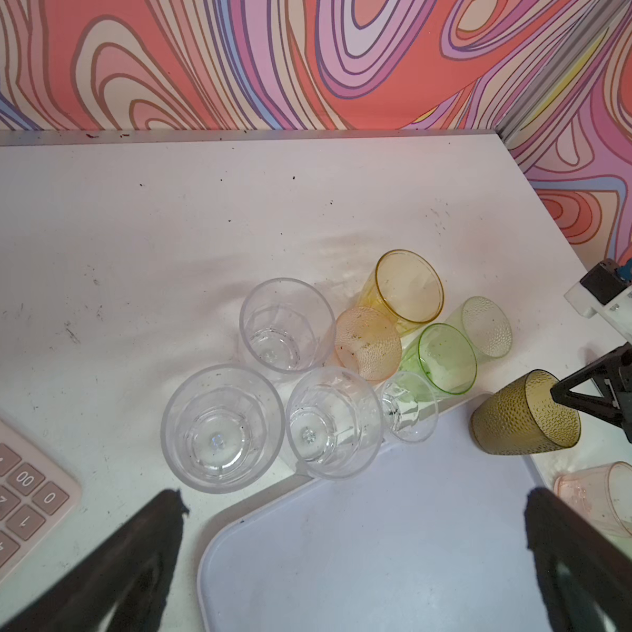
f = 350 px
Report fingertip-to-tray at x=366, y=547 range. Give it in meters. 0.289 metres
